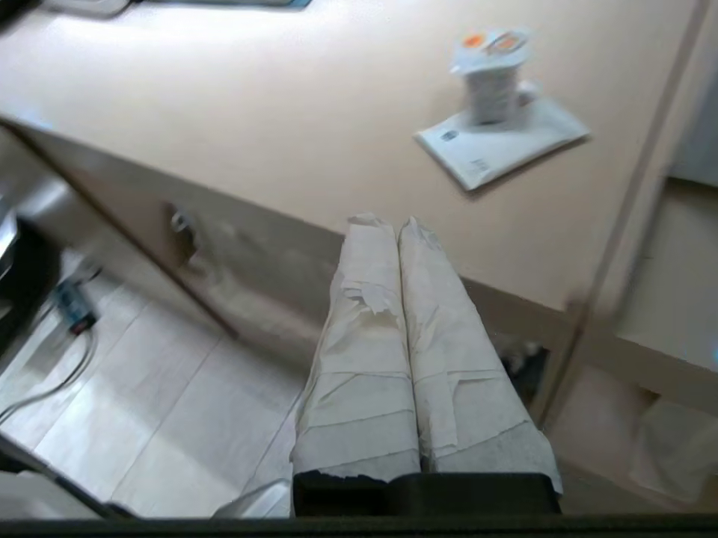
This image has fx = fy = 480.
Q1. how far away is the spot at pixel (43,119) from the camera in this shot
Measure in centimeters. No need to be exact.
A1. Around 64 centimeters

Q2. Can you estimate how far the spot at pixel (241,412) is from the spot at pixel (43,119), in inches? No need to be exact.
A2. Around 36 inches

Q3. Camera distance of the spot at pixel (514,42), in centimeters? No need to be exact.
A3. Around 43 centimeters

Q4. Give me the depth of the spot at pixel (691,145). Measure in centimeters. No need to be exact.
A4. Around 35 centimeters

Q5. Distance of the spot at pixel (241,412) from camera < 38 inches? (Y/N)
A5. N

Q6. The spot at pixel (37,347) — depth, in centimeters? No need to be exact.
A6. Around 160 centimeters

